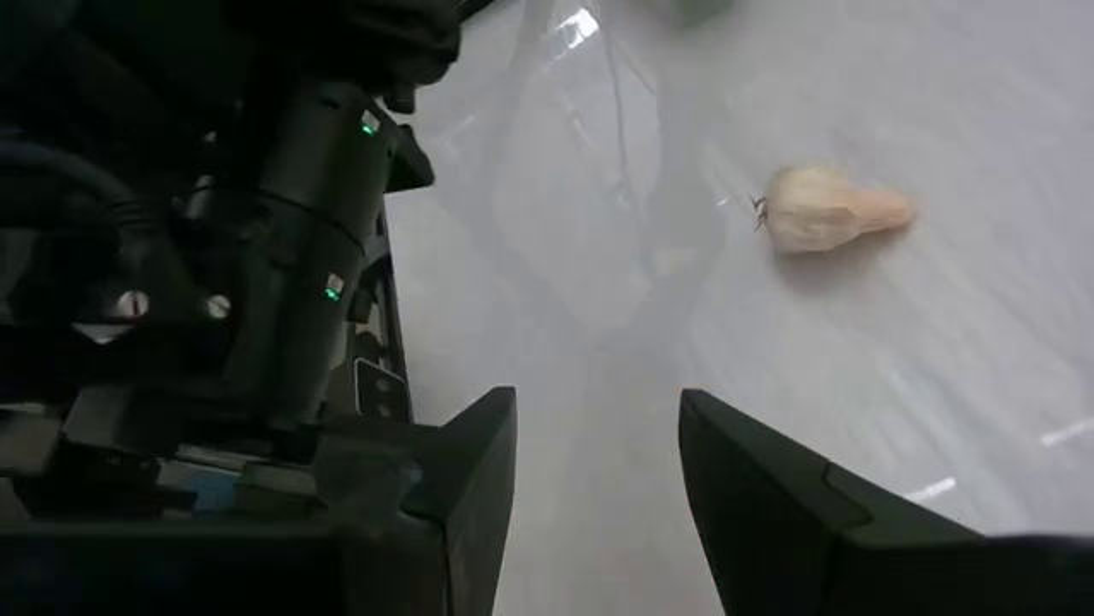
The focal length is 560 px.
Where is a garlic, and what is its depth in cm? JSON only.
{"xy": [817, 211], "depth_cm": 24.2}
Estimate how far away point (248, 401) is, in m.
0.147
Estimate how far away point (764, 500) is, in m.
0.072
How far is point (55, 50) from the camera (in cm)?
12.7
